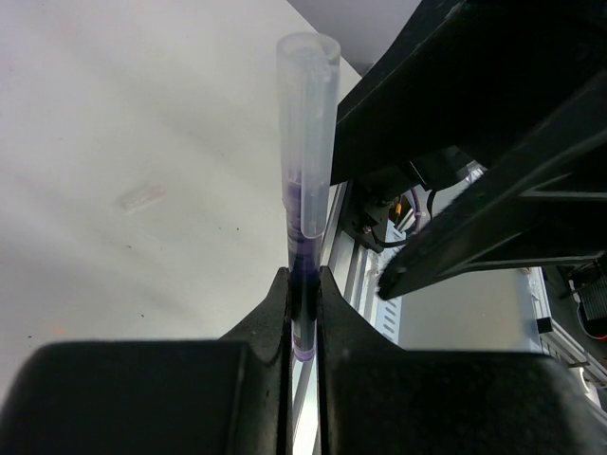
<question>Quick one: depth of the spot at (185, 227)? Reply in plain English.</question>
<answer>Along the camera's viewing axis, the spot at (185, 227) is 31 cm out.</answer>
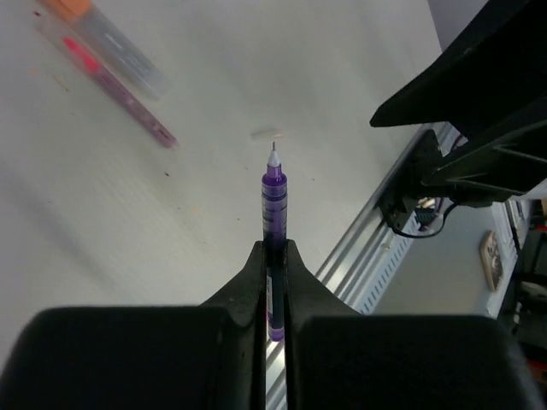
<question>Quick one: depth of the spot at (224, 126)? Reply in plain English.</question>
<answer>Along the camera's viewing axis, the spot at (224, 126) is 32 cm out.</answer>
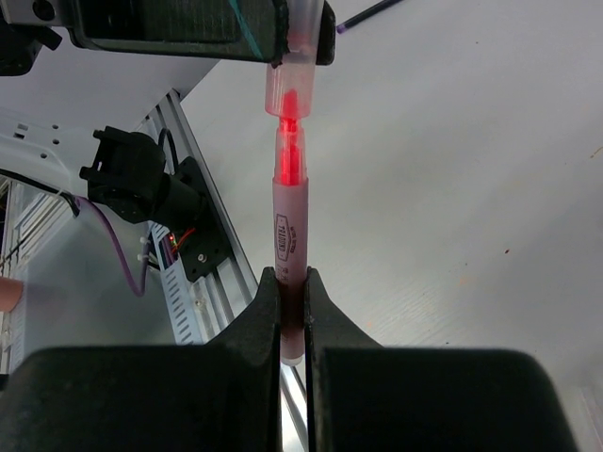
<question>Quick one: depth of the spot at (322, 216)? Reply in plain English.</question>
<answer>Along the camera's viewing axis, the spot at (322, 216) is 39 cm out.</answer>
